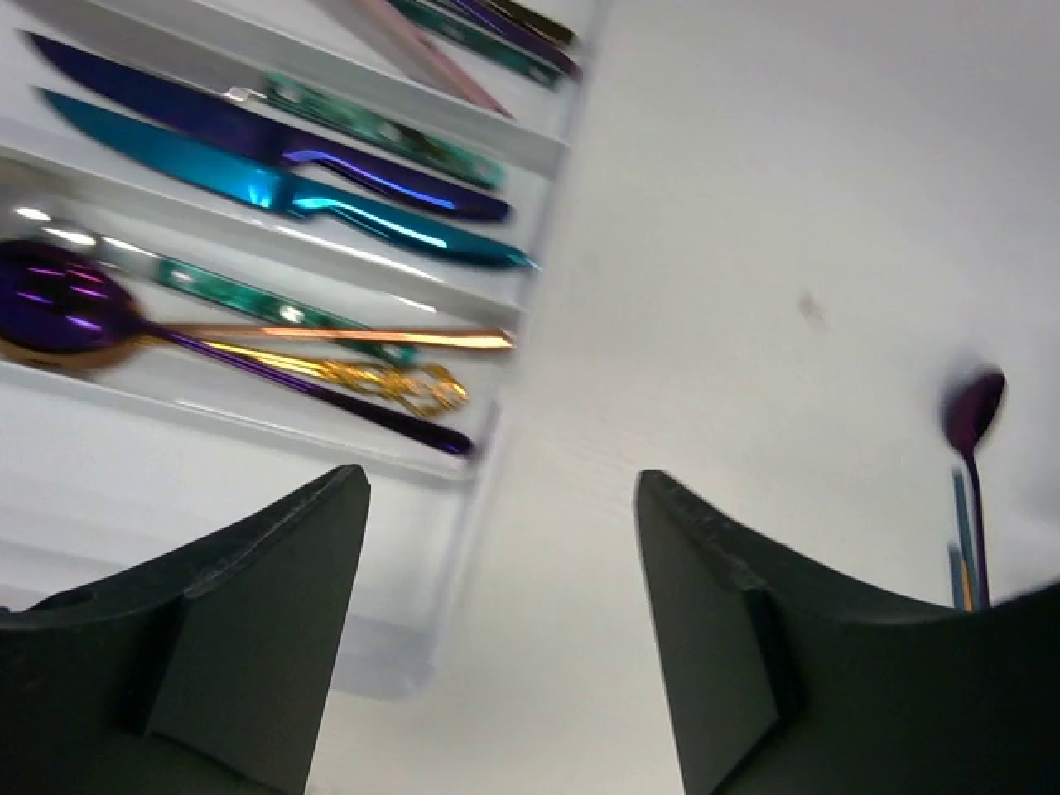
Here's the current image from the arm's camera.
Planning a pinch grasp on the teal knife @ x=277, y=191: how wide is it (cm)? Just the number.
1.9

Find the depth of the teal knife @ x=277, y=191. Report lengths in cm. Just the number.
28.5

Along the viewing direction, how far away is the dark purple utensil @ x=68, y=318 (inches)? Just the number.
9.8

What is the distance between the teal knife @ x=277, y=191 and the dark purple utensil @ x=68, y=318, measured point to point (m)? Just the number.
0.098

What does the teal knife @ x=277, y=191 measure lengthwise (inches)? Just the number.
7.7

